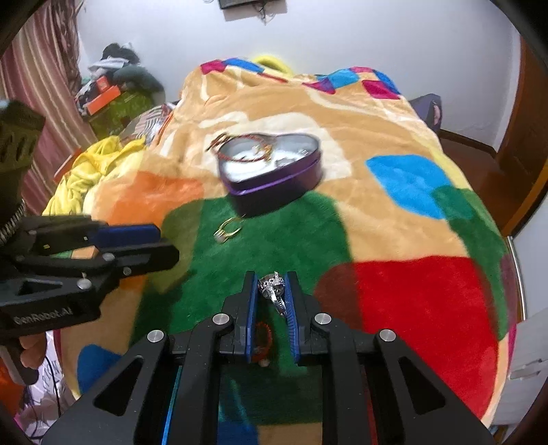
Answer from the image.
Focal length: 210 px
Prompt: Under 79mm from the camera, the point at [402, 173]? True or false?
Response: false

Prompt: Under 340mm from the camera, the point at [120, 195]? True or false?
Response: true

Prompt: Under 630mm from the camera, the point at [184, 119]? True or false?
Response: true

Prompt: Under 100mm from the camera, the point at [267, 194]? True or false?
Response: false

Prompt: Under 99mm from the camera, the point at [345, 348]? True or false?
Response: true

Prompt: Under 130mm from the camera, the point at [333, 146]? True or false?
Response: false

